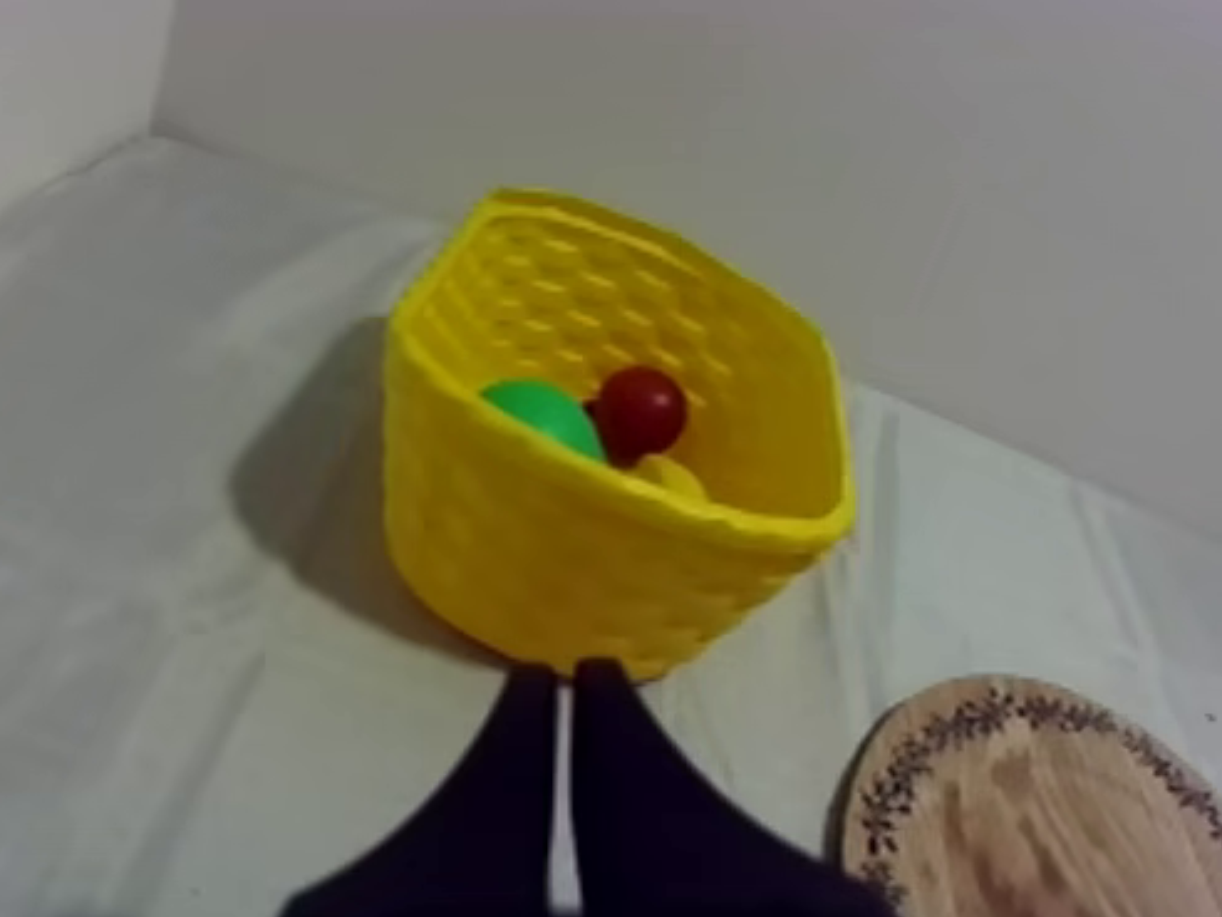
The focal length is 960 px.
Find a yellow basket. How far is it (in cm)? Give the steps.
Position in the image: (581, 563)
Edges: (390, 323), (793, 571)
Apparent size = √((793 - 390)² + (571 - 323)²) = 473 px
Real size ≈ 16.6 cm
Distance = focal length × real size / apparent size = 960 × 16.6 / 473 = 33.7 cm
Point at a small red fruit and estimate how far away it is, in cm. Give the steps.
Position in the image: (638, 410)
Edges: (622, 369), (657, 451)
Apparent size = √((657 - 622)² + (451 - 369)²) = 89 px
Real size ≈ 4.5 cm
Distance = focal length × real size / apparent size = 960 × 4.5 / 89 = 48.5 cm
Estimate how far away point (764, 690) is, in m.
0.404
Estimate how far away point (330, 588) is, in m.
0.374
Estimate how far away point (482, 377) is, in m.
0.501
